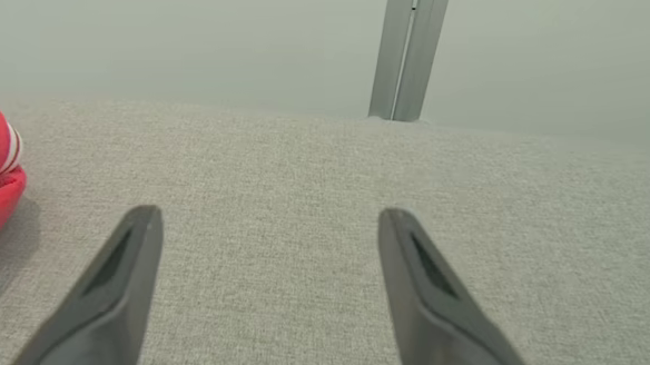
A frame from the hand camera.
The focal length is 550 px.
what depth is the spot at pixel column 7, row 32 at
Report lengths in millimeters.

Estimated at 695 millimeters.

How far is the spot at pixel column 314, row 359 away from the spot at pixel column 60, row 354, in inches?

Close to 6.8 inches.

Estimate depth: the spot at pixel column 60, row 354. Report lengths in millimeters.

Roughly 68 millimeters from the viewpoint.

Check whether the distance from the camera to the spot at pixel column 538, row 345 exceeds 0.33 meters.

no

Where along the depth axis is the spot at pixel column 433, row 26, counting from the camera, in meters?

Maybe 0.716 meters.

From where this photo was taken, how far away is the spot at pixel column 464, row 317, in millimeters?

81 millimeters, roughly.

